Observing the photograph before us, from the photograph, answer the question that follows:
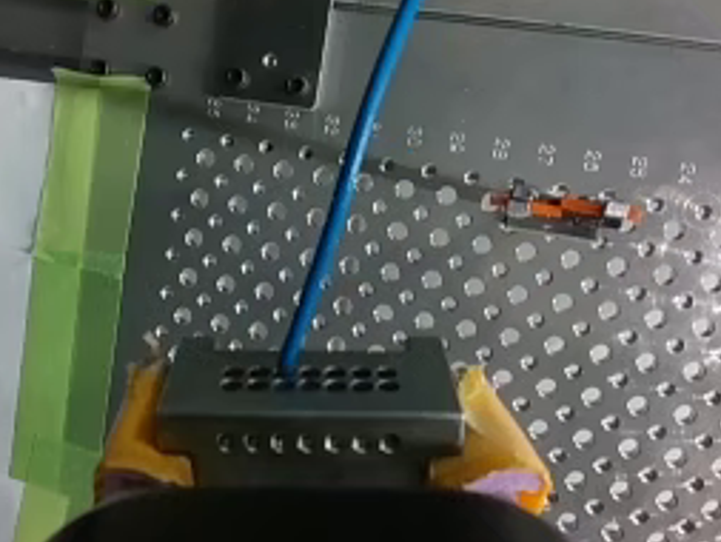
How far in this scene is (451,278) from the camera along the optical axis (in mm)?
408

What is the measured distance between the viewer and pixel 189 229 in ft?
1.392

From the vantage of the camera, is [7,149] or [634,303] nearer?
[634,303]

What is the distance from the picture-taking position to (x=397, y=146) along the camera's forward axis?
407mm

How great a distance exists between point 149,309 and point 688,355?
25.6cm

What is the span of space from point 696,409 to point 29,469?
1.090 ft

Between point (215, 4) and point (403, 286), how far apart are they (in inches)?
6.47

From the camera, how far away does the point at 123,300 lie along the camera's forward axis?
17.00 inches

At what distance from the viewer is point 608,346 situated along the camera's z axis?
1.316 ft

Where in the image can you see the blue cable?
[360,152]

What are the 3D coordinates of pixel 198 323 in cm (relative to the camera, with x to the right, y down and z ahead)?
(-8.2, 2.7, 42.7)

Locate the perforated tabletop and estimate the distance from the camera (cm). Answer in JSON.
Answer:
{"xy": [716, 380], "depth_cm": 39.6}

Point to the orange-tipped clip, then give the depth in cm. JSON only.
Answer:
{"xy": [562, 212], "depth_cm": 25.2}

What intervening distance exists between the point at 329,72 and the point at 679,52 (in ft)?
0.509

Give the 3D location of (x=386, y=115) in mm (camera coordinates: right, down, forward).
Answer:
(12, -73, 407)

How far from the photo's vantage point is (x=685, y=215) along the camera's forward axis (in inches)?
15.45

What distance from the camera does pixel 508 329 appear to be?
0.409 meters

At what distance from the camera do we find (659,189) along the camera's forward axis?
1.290 ft

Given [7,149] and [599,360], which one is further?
[7,149]
